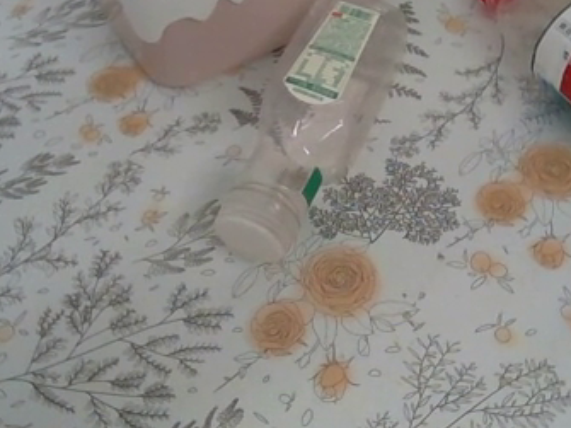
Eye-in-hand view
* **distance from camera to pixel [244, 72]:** 0.439 m
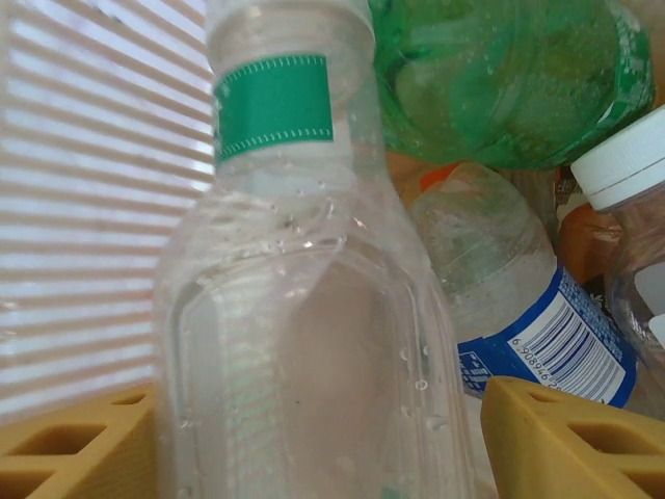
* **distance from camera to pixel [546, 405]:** 0.076 m
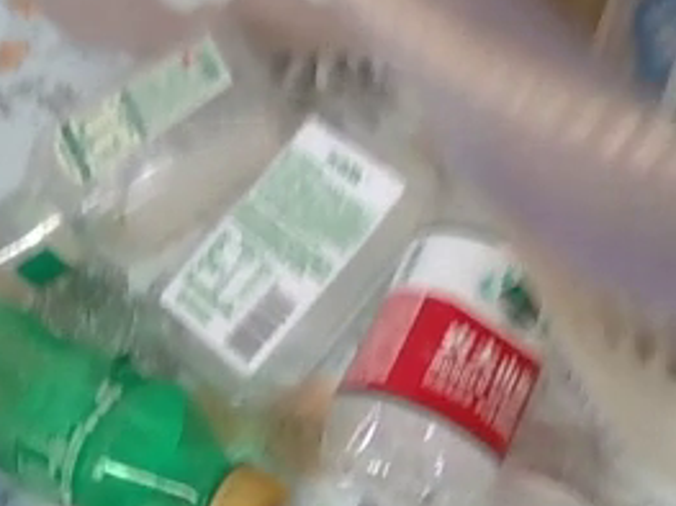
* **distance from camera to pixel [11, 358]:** 0.389 m
